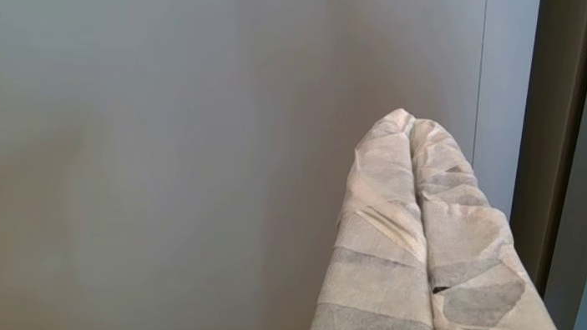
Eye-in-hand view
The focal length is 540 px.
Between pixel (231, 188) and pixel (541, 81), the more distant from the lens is pixel (541, 81).
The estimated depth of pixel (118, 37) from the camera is 32.3 cm.
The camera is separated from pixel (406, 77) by 43.7 cm.
